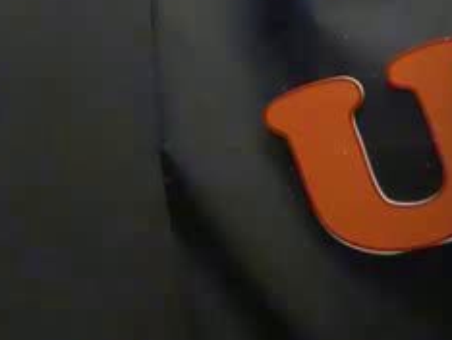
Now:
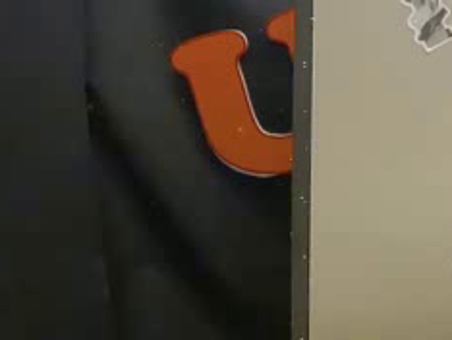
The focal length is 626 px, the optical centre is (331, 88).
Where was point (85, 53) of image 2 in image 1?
[157, 113]
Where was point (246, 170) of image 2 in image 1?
[369, 249]
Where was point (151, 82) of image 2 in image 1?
[241, 146]
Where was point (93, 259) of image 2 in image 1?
out of view
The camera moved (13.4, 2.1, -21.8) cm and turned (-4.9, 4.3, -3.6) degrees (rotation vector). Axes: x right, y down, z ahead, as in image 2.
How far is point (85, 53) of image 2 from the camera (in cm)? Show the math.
Same point in image 1: (157, 113)
Lens distortion: too large to triangulate
Depth ≈ 114.5 cm
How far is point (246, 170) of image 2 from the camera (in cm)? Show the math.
Same point in image 1: (369, 249)
Lens distortion: too large to triangulate
Depth ≈ 118.5 cm
